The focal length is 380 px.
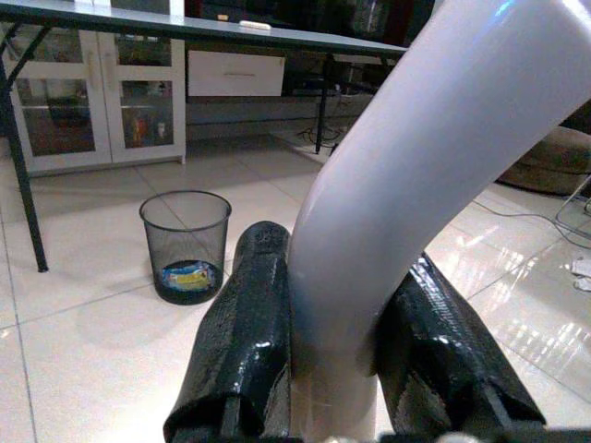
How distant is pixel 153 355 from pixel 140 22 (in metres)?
0.77

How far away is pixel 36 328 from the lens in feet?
2.81

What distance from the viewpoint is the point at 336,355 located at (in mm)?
71

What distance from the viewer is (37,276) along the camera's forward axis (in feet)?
3.28

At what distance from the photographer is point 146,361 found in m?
0.81

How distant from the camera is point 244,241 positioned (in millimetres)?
85

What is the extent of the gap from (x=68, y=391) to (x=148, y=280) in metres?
0.35

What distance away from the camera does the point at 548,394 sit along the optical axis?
2.854 ft

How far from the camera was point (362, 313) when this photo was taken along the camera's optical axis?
66 mm

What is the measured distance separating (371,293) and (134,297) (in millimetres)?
1024

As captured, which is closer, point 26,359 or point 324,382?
point 324,382

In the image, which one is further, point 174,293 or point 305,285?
point 174,293

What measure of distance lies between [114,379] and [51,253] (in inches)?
20.58

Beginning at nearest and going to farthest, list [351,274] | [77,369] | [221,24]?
[351,274]
[77,369]
[221,24]

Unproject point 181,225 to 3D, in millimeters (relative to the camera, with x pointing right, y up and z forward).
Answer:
(-328, -19, 1080)

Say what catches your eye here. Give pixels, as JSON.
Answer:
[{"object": "dustpan handle", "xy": [416, 157]}]

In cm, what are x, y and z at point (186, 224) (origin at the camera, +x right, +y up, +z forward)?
(-31.5, -1.6, 108.3)

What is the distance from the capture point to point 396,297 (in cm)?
6.4
